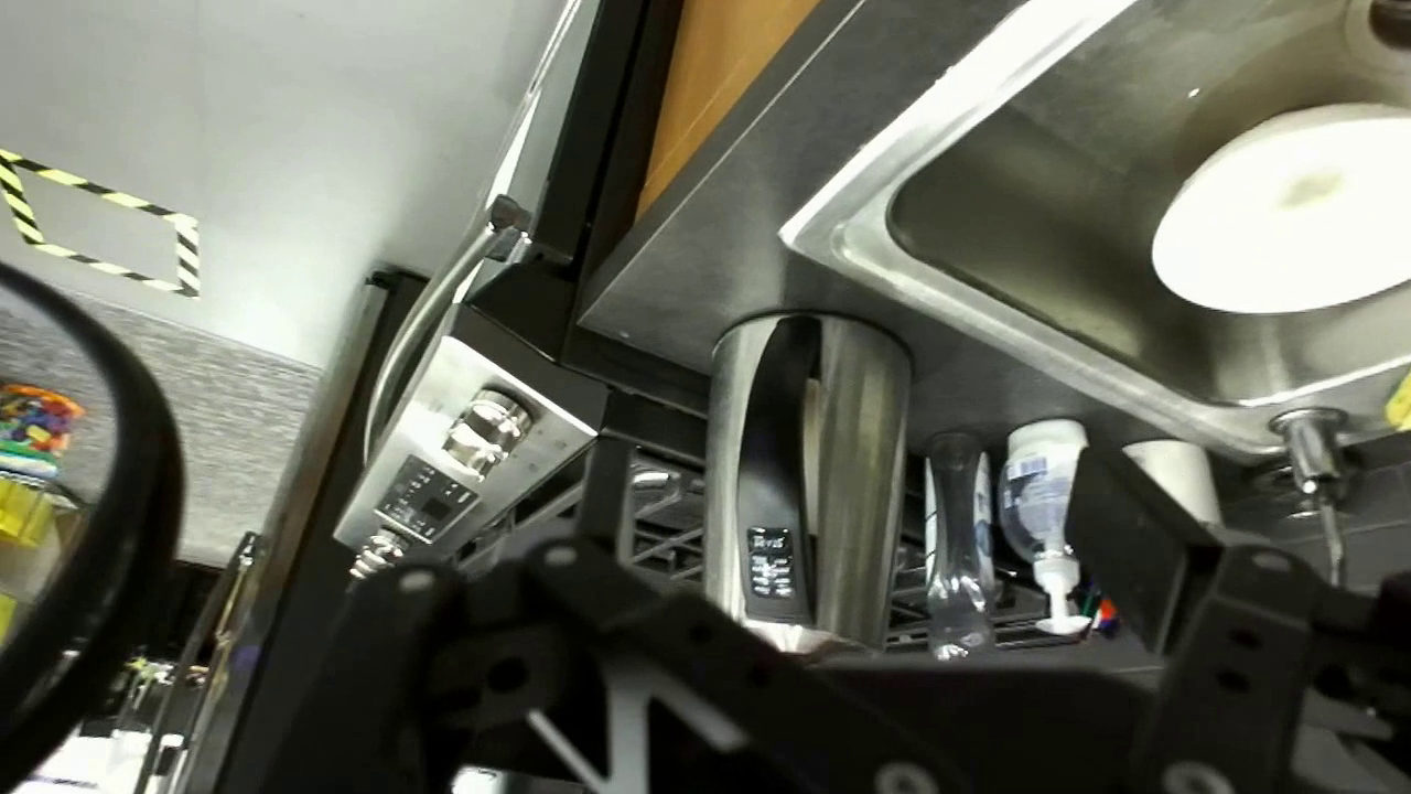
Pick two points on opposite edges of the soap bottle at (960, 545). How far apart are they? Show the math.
Actual size ≈ 5.1 cm
Edge pixels: (928, 547), (990, 545)
Apparent size = sqrt((990 - 928)^2 + (547 - 545)^2) = 62 px
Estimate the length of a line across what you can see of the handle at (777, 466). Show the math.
Actual size ≈ 20.1 cm
Edge pixels: (774, 619), (780, 318)
Apparent size = sqrt((780 - 774)^2 + (619 - 318)^2) = 301 px
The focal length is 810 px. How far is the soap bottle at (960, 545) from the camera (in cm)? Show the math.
Distance = focal length * actual size / apparent size = 810 * 5.1 / 62 = 66.6 cm
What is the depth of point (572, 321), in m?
0.64
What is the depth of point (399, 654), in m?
0.09
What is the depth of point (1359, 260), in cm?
53.5
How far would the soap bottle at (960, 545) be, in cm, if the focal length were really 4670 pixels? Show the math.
Distance = focal length * actual size / apparent size = 4670 * 5.1 / 62 = 384.1 cm
